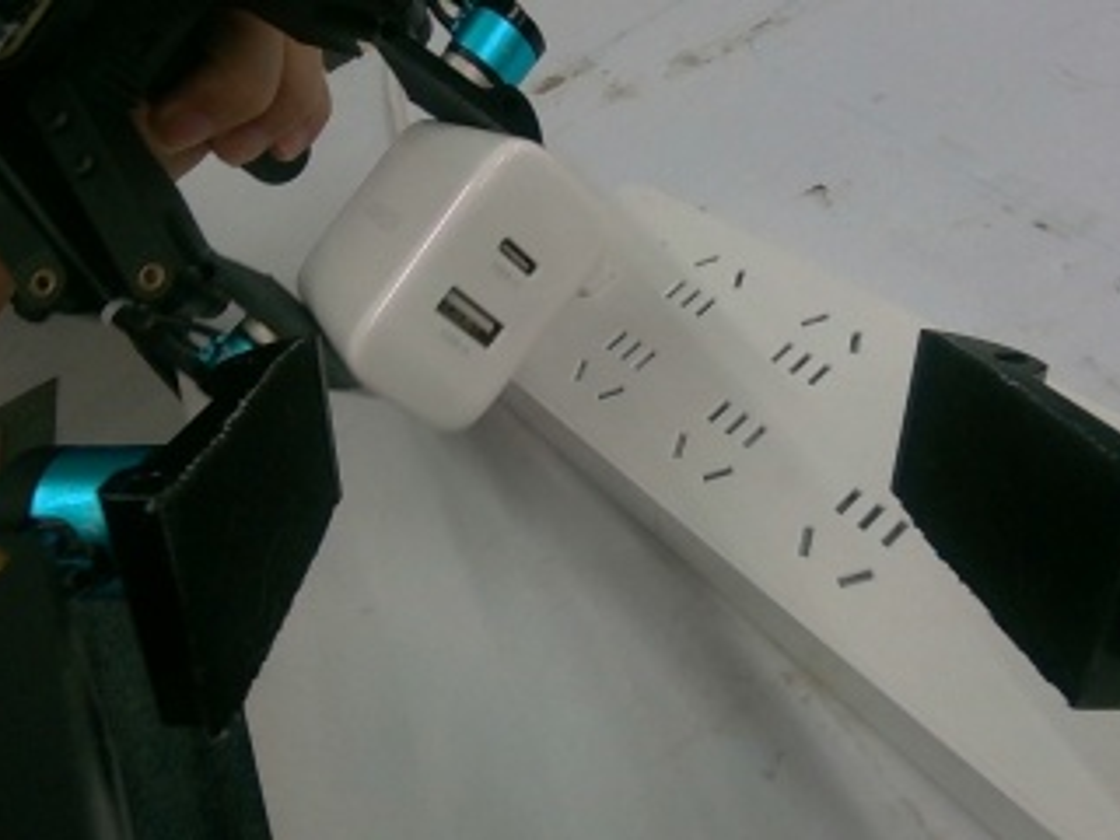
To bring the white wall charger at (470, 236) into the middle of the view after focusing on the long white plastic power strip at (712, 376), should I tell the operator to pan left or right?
left

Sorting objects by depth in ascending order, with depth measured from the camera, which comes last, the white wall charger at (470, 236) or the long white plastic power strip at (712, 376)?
the long white plastic power strip

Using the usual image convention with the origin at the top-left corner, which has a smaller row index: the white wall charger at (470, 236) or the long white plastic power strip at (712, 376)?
the white wall charger

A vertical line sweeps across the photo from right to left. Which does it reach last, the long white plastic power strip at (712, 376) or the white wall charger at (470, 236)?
the white wall charger

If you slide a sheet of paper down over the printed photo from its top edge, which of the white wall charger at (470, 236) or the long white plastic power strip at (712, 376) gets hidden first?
the white wall charger

